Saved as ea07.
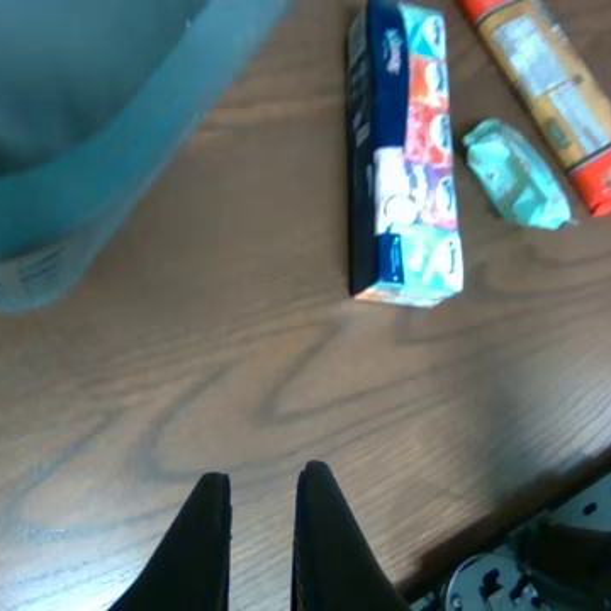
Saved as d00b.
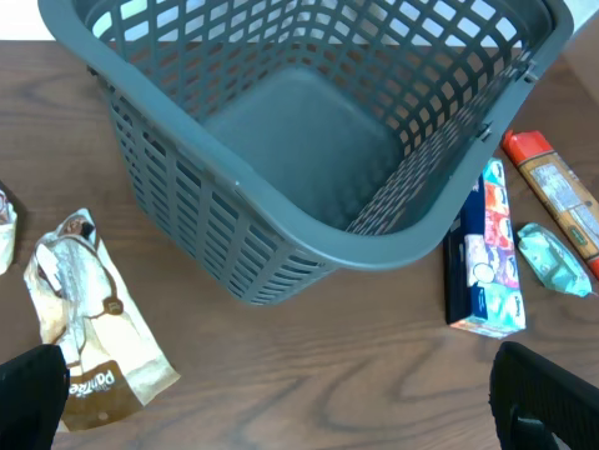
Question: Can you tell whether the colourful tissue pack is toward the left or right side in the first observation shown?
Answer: right

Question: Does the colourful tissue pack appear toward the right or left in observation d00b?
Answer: right

